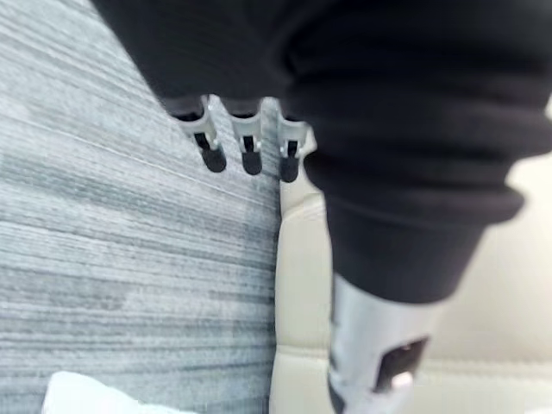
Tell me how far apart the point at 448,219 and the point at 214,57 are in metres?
0.070

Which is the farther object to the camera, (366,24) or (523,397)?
(523,397)

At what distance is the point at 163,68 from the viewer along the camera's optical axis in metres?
0.070

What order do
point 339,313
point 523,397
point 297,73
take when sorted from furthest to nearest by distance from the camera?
1. point 523,397
2. point 339,313
3. point 297,73

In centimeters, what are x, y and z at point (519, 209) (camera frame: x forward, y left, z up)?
(6.2, -5.6, 0.2)

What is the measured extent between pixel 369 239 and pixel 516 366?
0.468ft

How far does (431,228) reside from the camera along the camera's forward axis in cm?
6.4

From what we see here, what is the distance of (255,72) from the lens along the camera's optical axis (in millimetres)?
69

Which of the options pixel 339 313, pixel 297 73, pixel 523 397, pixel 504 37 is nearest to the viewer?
pixel 504 37

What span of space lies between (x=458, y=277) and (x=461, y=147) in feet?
0.149

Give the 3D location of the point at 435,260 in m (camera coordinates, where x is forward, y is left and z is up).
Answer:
(0.072, -0.042, -0.012)

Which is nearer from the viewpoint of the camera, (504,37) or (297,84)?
(504,37)

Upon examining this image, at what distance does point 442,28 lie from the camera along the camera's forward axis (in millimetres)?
39

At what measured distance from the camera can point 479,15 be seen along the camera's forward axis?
37 millimetres

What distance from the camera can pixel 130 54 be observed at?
70 millimetres

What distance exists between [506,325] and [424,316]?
10.0cm

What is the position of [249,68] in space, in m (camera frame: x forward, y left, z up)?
(0.068, 0.009, 0.039)

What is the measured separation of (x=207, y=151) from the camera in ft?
0.515

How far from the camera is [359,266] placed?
0.075m

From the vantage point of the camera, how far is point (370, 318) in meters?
0.089

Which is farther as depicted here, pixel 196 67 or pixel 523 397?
pixel 523 397

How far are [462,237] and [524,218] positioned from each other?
0.120 m

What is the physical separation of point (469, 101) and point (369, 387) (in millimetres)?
110
